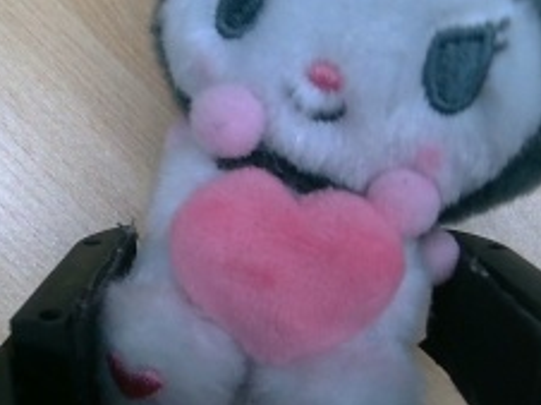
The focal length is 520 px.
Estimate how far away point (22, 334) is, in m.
0.067
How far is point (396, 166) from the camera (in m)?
0.071
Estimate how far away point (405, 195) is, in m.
0.071
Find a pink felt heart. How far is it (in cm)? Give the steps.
Position in the image: (321, 200)
Opposite edges: (172, 247), (394, 295)
Size in pixels = √((394 − 172)² + (295 − 247)²) = 227 px
Real size ≈ 3.1 cm
Distance from the camera = focal length × real size ÷ size in pixels = 520 × 3.1 ÷ 227 = 7.1 cm
